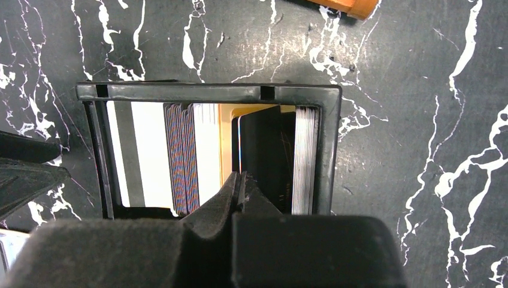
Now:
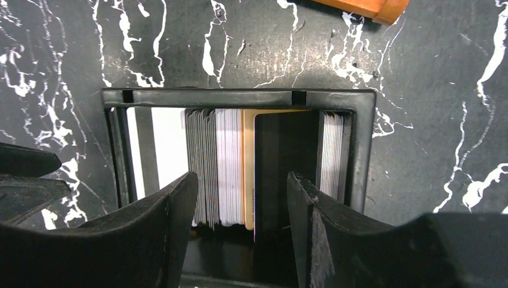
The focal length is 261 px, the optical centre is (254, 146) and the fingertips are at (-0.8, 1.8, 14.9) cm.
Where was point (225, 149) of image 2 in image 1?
[203, 142]
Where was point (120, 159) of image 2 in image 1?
[101, 152]
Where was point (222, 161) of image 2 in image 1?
[200, 153]
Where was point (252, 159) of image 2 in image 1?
[229, 151]
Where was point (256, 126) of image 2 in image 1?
[233, 120]
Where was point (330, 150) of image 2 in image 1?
[302, 143]
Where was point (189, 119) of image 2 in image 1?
[167, 112]
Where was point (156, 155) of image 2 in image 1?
[137, 147]
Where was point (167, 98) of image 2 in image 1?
[140, 92]
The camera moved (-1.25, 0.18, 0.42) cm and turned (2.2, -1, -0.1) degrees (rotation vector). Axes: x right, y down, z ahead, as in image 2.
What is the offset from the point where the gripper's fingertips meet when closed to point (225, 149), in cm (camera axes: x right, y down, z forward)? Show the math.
In image 1: (203, 142)
Lens distortion: small, but there's too little parallax to triangulate reliably
Estimated depth ≈ 17.7 cm
Right of the camera = (x − centre x) × depth / focal length = (225 − 254) × 17.7 / 261 = -2.0 cm
Down from the camera = (y − centre y) × depth / focal length = (149 − 146) × 17.7 / 261 = 0.2 cm
From the fingertips = (right, down, depth) − fingertips = (-2.0, 0.2, 17.7) − (-0.8, 1.8, 14.9) = (-1.2, -1.6, 2.8) cm
Would closing now pinch that exact spot? no
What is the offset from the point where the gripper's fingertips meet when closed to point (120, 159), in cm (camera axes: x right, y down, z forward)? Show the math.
In image 1: (101, 152)
Lens distortion: small, but there's too little parallax to triangulate reliably
Estimated depth ≈ 18.6 cm
Right of the camera = (x − centre x) × depth / focal length = (120 − 254) × 18.6 / 261 = -9.5 cm
Down from the camera = (y − centre y) × depth / focal length = (159 − 146) × 18.6 / 261 = 0.9 cm
From the fingertips = (right, down, depth) − fingertips = (-9.5, 0.9, 18.6) − (-0.8, 1.8, 14.9) = (-8.7, -0.9, 3.7) cm
Would closing now pinch that exact spot? no
